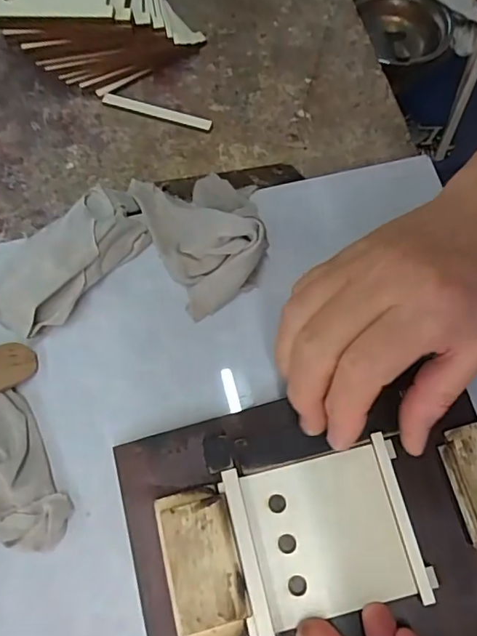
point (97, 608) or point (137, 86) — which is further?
point (137, 86)

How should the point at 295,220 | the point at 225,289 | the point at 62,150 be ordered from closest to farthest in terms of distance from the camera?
the point at 225,289 → the point at 295,220 → the point at 62,150

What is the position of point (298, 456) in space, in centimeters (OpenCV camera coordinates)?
(3.1, 7.1, 25.5)

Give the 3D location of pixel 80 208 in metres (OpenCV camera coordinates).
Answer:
(-0.093, -0.065, 0.305)

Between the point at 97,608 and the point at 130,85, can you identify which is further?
the point at 130,85

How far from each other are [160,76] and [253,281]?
18.7 centimetres

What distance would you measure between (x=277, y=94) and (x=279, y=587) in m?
0.320

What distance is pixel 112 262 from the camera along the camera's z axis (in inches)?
12.03

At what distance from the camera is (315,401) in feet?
0.743

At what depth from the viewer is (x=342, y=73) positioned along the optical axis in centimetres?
37.4

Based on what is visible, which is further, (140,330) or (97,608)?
(140,330)

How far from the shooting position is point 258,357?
0.941 feet

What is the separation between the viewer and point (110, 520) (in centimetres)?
25.9

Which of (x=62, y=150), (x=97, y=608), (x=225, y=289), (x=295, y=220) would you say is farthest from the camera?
(x=62, y=150)

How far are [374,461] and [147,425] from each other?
123 millimetres

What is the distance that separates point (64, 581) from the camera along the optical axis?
9.85 inches

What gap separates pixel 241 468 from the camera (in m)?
0.252

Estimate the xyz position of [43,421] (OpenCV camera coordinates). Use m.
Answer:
(-0.105, 0.056, 0.277)

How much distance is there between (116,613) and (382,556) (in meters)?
0.132

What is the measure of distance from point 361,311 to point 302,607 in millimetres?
140

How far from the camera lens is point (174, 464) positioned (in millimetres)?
258

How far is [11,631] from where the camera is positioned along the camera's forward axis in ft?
0.795

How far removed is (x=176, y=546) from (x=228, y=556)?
25mm
